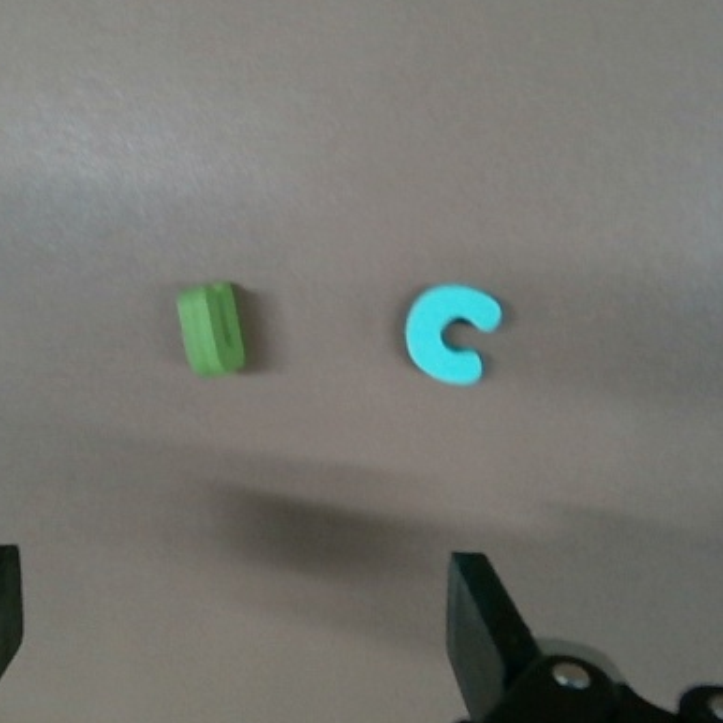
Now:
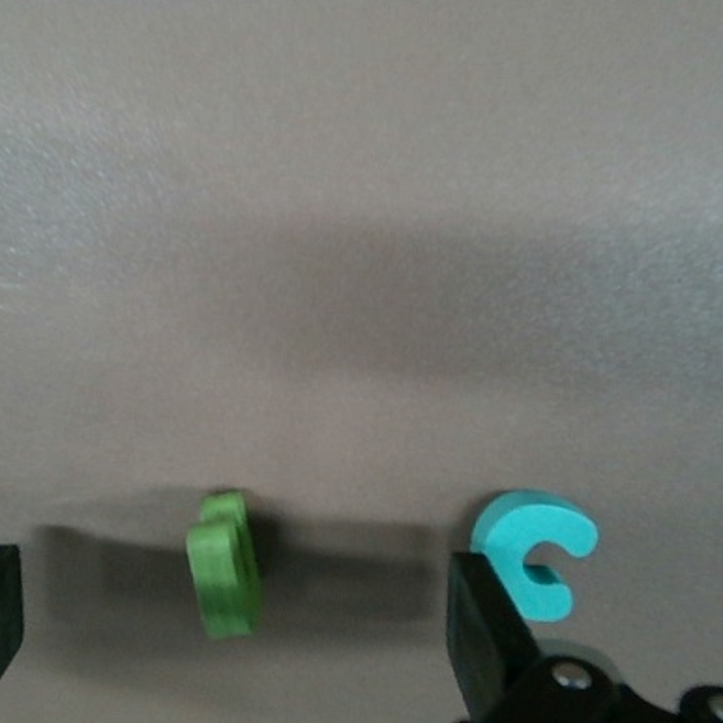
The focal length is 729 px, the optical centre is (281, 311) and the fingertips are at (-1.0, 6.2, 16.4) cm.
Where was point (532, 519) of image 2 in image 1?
[444, 297]
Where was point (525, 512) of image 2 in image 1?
[438, 292]
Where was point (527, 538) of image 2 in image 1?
[440, 313]
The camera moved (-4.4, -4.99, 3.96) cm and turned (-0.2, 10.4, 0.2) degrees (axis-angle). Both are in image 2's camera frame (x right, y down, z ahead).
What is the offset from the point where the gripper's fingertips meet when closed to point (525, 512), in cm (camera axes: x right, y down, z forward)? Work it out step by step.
Match in image 1: (438, 292)
Lens distortion: small
Without the rotation = (438, 292) rotated by (0.2, -10.4, -0.2) degrees = (303, 290)
Parallax in x = 303 - 525 = -222 px
Pixels from centre = 303 - 281 = 22 px
Depth = (focal length * move right - pixels from centre * move ahead) / parallax = (729 * (-4.4) - 22 * 3.96) / (-222) = (-3207.6 - 87.12) / (-222) = -3294.72 / (-222) = 14.8 cm
Right of the camera = (x - centre x) * depth / focal length = (525 - 281) * 14.8 / 729 = 5.0 cm
Down from the camera = (y - centre y) * depth / focal length = (512 - 311) * 14.8 / 729 = 4.1 cm
From the fingertips = (right, down, depth) - fingertips = (5.0, 4.1, 14.8) - (-1.0, 6.2, 16.4) = (6.0, -2.1, -1.6) cm
Between the fingers? no
